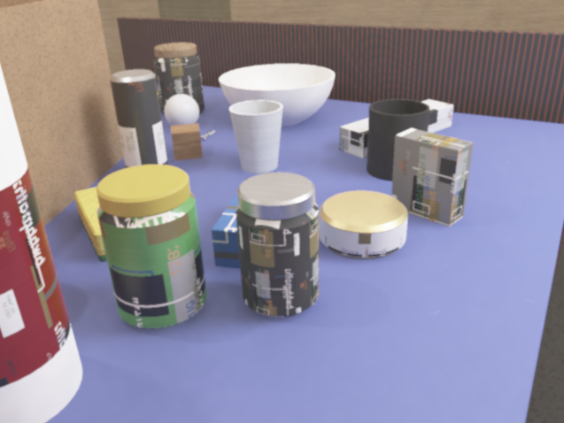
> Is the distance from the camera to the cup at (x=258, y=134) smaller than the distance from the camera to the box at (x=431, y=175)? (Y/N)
N
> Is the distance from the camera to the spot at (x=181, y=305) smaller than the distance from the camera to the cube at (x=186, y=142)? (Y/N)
Y
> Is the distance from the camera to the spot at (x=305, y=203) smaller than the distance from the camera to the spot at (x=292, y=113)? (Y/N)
Y
